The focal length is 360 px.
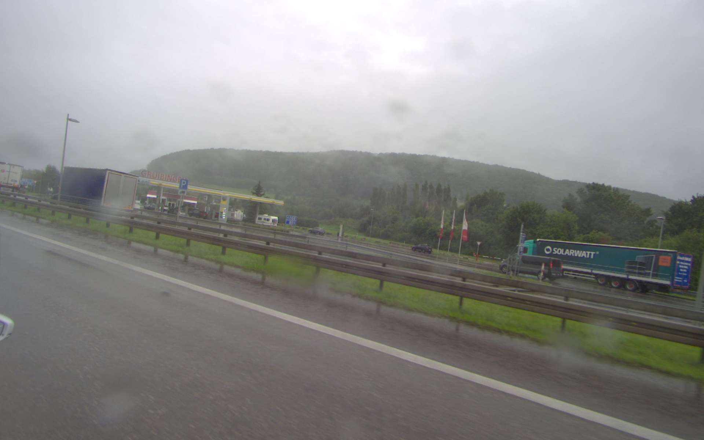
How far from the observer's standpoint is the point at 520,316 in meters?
8.99

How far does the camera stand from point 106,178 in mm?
29722

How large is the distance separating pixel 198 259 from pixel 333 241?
59.8ft

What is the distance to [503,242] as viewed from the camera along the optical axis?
262ft

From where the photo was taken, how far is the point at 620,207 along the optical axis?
78.6 m

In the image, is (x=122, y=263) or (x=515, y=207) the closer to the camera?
(x=122, y=263)

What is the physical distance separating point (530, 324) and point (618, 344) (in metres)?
1.68

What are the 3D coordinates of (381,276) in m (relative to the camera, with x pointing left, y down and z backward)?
(-0.68, 1.08, -8.67)

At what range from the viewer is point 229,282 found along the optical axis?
7.98 metres

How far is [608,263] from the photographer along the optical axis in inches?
1413

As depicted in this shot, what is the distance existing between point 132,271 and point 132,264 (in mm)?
1012

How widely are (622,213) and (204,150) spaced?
86898 mm

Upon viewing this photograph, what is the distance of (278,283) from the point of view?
397 inches

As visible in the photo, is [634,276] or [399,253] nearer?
[399,253]

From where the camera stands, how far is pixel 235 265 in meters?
10.7

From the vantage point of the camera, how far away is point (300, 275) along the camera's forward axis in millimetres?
10039

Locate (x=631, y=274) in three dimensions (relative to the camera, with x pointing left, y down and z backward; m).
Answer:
(-25.77, 4.02, -33.59)

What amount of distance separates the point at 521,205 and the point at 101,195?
7656cm

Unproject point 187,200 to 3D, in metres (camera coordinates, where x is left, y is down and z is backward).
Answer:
(9.82, -1.70, -21.46)

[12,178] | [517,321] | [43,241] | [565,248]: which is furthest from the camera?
[12,178]

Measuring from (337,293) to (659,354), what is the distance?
6.22 meters

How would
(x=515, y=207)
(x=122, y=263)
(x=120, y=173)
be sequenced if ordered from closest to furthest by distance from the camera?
(x=122, y=263) < (x=120, y=173) < (x=515, y=207)

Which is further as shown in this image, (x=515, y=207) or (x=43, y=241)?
(x=515, y=207)
